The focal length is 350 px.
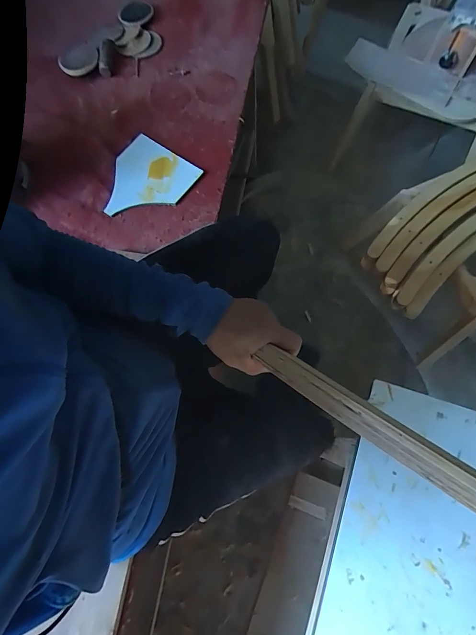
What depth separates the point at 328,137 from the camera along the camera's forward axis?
1.71 meters

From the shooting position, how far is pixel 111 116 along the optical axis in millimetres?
814

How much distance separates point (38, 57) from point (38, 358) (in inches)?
41.22

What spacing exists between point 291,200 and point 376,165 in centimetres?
45.8

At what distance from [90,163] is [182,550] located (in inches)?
46.22

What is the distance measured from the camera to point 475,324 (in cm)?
104.8

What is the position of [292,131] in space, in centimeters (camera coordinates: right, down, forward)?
(26.9, -92.0, 173.6)

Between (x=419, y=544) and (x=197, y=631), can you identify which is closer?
(x=419, y=544)

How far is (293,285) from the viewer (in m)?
1.46

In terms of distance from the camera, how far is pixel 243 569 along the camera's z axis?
112.1cm

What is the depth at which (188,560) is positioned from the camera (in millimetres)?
1137

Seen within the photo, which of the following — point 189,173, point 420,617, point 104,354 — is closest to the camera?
point 104,354

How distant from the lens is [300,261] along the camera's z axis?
145.0 centimetres

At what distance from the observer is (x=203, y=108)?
807 mm

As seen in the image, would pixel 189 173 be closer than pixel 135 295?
No

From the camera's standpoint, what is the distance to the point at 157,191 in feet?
2.42

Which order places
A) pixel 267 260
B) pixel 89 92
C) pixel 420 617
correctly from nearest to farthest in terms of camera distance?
pixel 420 617 → pixel 267 260 → pixel 89 92

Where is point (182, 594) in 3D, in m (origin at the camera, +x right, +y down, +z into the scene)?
(-0.178, 0.890, 1.125)

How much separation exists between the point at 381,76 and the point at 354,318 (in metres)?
0.88

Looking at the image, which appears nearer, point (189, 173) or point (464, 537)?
point (464, 537)

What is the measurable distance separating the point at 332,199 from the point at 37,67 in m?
1.06

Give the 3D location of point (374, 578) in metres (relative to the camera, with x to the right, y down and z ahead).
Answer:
(0.178, 0.340, 0.457)

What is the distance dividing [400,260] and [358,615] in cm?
80.2
